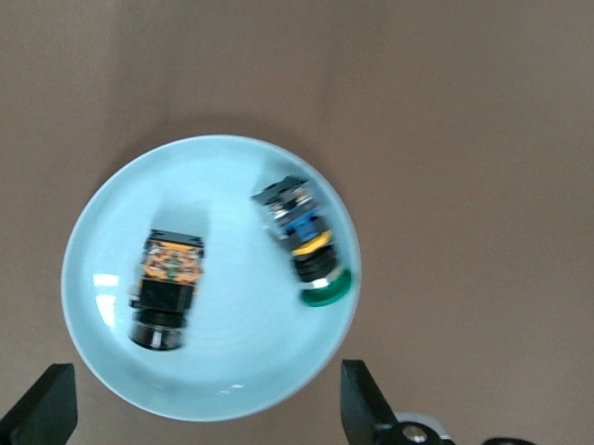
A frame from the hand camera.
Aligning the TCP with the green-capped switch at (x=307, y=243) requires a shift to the right.
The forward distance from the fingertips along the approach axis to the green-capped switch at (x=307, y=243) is 10.2 centimetres.
